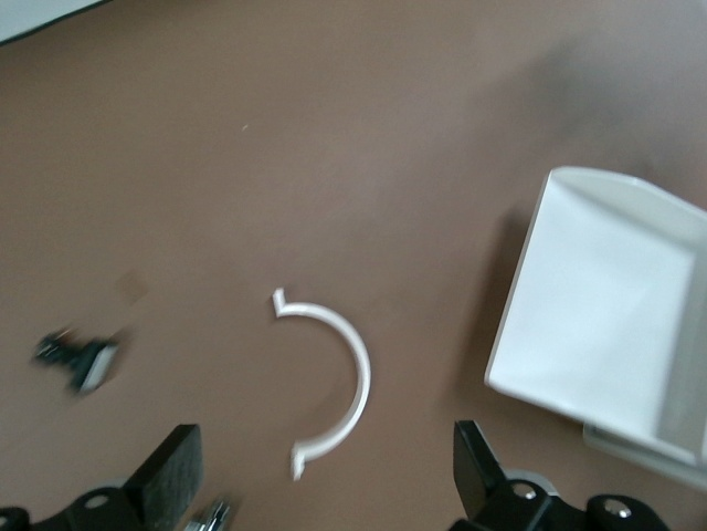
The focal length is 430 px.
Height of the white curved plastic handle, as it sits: 0.015 m
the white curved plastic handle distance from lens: 0.451 m
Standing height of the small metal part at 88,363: 0.030 m
